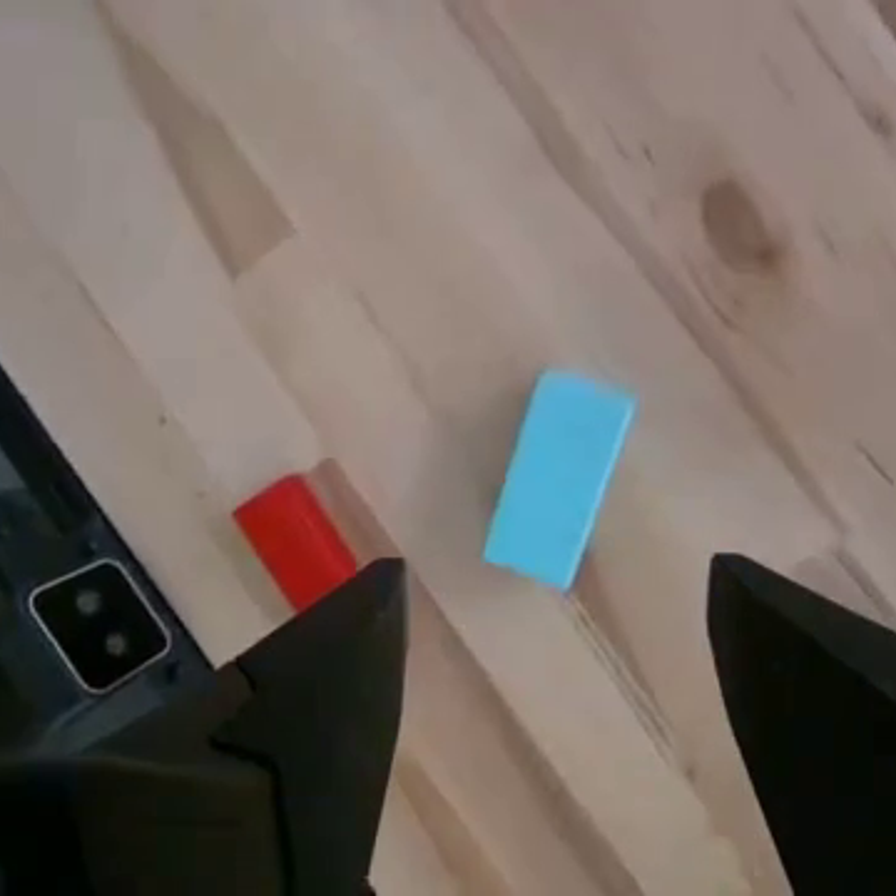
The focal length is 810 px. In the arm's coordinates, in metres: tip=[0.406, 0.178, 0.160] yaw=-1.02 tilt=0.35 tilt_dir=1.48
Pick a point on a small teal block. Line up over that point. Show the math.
Small teal block: pixel (578, 419)
Going straight down, the gripper lands at: (666, 434)
Offset right in the picture ~ -0.024 m
Offset up in the picture ~ 0.007 m
Picture right, in the arm's axes = (cos(yaw), sin(yaw)) = (cos(-1.02), sin(-1.02)) = (0.523, -0.852)
Picture up, in the arm's axes = (-sin(yaw), cos(yaw)) = (0.852, 0.523)
Move = offset right * picture right + offset up * picture up = -0.024 * (0.523, -0.852) + 0.007 * (0.852, 0.523) = (-0.007, 0.024) m
Target = tip + move = (0.406, 0.178) + (-0.007, 0.024) = (0.399, 0.202) m
Distance to move = sqrt((-0.007)**2 + 0.024**2) = 0.025 m
Lined up to begin with (within 0.02 m)? 0.025 >= 0.02, so no
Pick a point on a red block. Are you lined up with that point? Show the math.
Red block: pixel (284, 521)
Going straight down, the gripper lands at: (666, 434)
Offset right in the picture ~ -0.129 m
Offset up in the picture ~ -0.033 m
Picture right, in the arm's axes = (cos(yaw), sin(yaw)) = (cos(-1.02), sin(-1.02)) = (0.523, -0.852)
Picture up, in the arm's axes = (-sin(yaw), cos(yaw)) = (0.852, 0.523)
Move = offset right * picture right + offset up * picture up = -0.129 * (0.523, -0.852) + (-0.033) * (0.852, 0.523) = (-0.096, 0.093) m
Target = tip + move = (0.406, 0.178) + (-0.096, 0.093) = (0.310, 0.271) m
Distance to move = sqrt((-0.096)**2 + 0.093**2) = 0.134 m
Lined up (within 0.02 m)? 0.134 >= 0.02, so no
